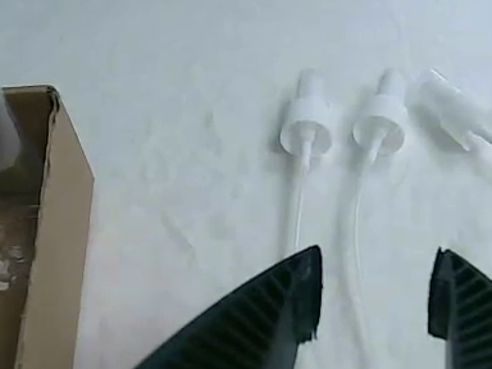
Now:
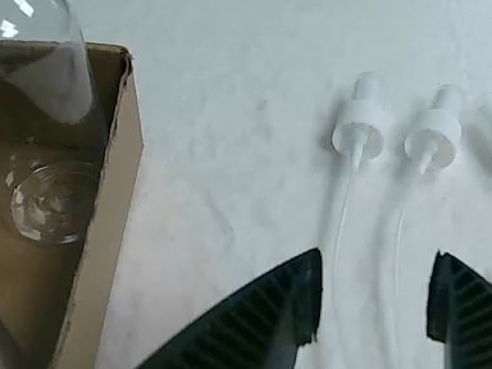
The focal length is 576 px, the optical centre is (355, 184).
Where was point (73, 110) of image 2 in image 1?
[2, 157]
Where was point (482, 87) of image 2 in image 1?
[426, 66]
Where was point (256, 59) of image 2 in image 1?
[197, 76]
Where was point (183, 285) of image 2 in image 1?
[149, 309]
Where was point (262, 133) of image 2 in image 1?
[211, 148]
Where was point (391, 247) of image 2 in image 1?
[352, 238]
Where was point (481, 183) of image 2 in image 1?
[435, 160]
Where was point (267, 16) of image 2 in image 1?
[203, 31]
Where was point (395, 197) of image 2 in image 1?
[351, 188]
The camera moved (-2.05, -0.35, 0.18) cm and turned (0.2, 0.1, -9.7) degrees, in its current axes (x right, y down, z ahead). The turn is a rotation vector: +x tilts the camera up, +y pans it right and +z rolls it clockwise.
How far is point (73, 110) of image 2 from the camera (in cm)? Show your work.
Match in image 1: (2, 157)
Lens distortion: small
Corrected for the turn = (2, 157) rotated by (-0.2, -0.1, 9.7) degrees = (10, 100)
Parallax in x = 10 - 73 = -63 px
Pixels from centre = 10 - 355 = -345 px
Depth = (focal length * move right - pixels from centre * move ahead) / parallax = (576 * (-2.05) - (-345) * 0.18) / (-63) = (-1180.8 - (-62.1)) / (-63) = -1118.7 / (-63) = 17.8 cm
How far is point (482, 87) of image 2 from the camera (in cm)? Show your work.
Match in image 1: (426, 66)
Lens distortion: small
Corrected for the turn = (426, 66) rotated by (-0.2, -0.1, 9.7) degrees = (444, 82)
Parallax in x = 444 - 482 = -38 px
Pixels from centre = 444 - 355 = 89 px
Depth = (focal length * move right - pixels from centre * move ahead) / parallax = (576 * (-2.05) - 89 * 0.18) / (-38) = (-1180.8 - 16.02) / (-38) = -1196.82 / (-38) = 31.5 cm
